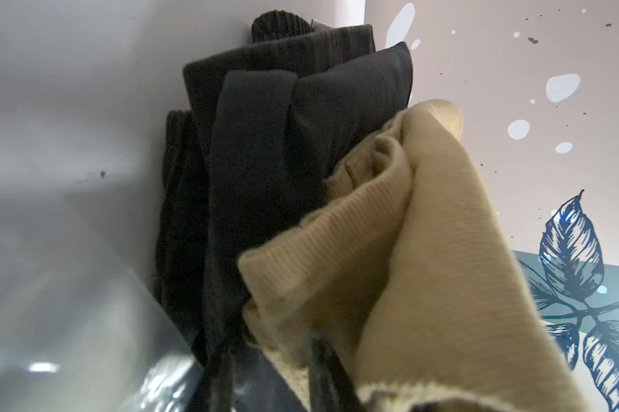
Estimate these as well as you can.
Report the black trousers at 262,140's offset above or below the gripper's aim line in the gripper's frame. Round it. 0.06 m up
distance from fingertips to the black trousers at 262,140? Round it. 0.06 m
